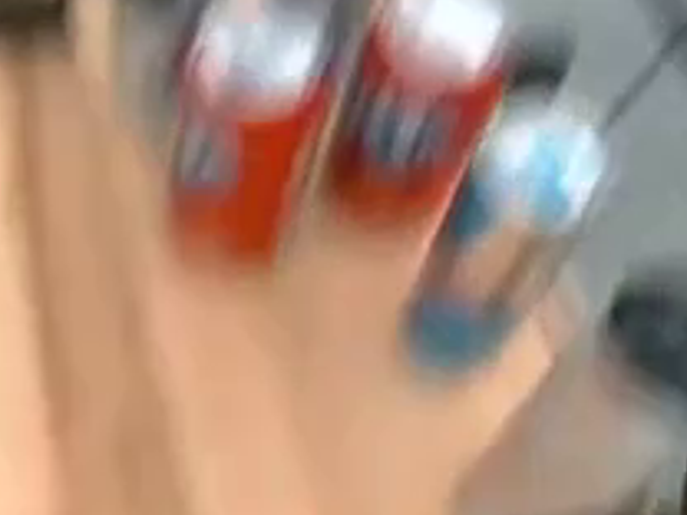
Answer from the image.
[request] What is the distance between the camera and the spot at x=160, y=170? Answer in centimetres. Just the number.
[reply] 54.4
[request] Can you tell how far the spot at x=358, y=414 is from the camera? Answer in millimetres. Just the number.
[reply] 492
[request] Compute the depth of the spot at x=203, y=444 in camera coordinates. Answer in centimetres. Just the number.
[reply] 46.8
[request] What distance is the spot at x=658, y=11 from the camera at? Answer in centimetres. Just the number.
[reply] 212.1
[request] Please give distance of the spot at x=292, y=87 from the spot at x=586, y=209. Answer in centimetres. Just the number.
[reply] 12.2
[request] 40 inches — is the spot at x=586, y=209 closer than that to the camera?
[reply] yes
